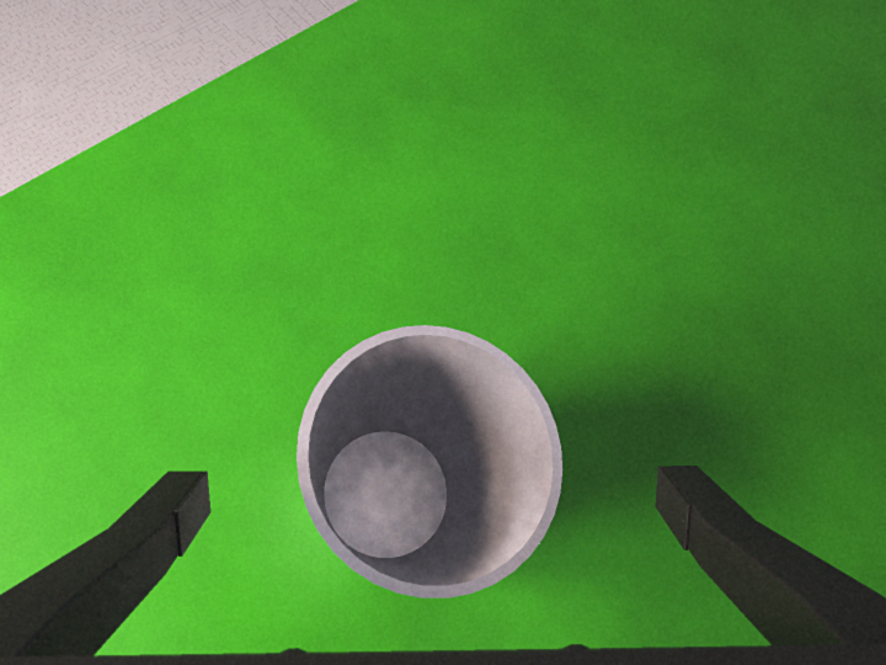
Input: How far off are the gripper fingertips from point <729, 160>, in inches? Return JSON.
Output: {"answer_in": 11.4}
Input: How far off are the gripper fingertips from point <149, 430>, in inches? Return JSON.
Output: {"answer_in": 5.3}
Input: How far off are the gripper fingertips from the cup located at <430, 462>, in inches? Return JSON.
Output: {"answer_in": 4.0}
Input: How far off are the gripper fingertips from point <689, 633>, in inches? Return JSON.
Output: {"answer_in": 6.6}
